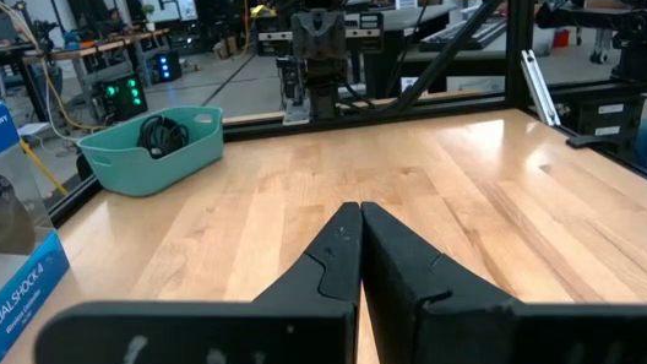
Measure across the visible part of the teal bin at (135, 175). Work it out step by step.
Real size: about 20.2 cm
Opposite edges: (96, 174), (221, 126)
Size in pixels = sqrt((221 - 96)^2 + (174 - 126)^2) = 134 px
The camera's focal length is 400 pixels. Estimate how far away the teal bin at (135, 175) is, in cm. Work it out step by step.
Depth = focal length * real size / size in pixels = 400 * 20.2 / 134 = 60.3 cm
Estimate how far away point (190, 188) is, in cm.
58.0
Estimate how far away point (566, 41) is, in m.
5.03
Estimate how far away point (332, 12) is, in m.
0.54
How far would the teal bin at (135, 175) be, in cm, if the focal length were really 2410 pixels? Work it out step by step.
Depth = focal length * real size / size in pixels = 2410 * 20.2 / 134 = 363.3 cm
